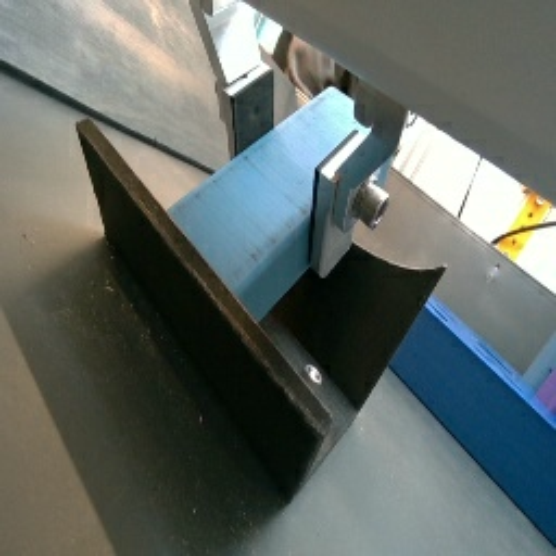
point [285, 239] distance from lens = 11.6 centimeters
point [413, 100] distance from lens = 6.5 centimeters
point [287, 124] distance from lens = 14.1 centimeters
point [246, 491] distance from lens = 10.3 centimeters
point [270, 181] distance from lens = 12.6 centimeters
point [250, 135] distance from lens = 14.4 centimeters
spatial distance point [270, 181] to point [359, 537] = 10.1 centimeters
point [359, 537] z distance from camera = 11.9 centimeters
